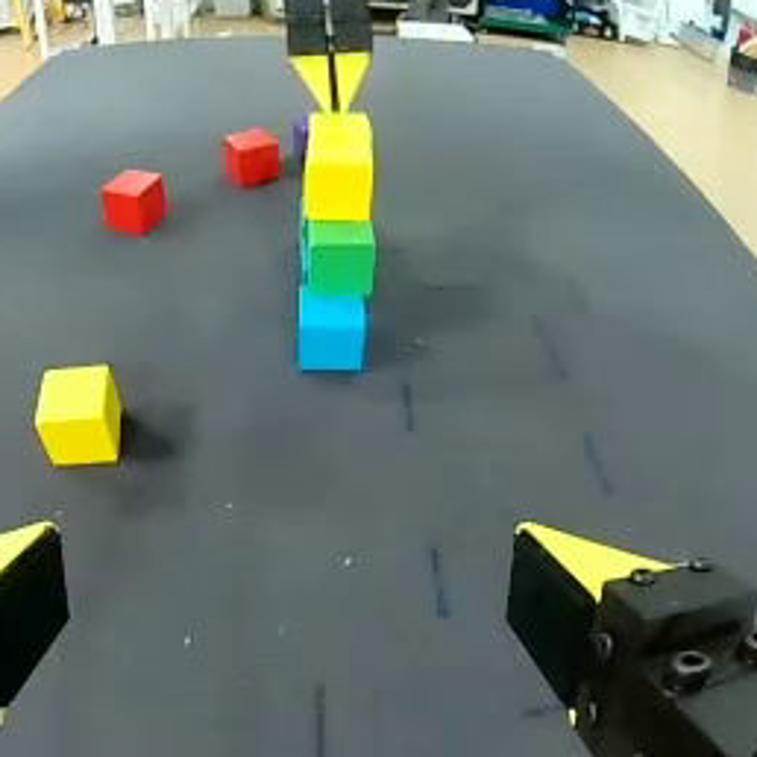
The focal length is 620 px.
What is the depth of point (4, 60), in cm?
328.8
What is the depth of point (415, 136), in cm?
50.5
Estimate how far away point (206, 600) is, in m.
0.208
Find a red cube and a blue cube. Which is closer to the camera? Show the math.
Red cube: pixel (136, 192), depth ~ 37.4 cm
Blue cube: pixel (333, 324), depth ~ 28.1 cm
Compare the depths: 28.1 < 37.4
Closer to the camera: blue cube
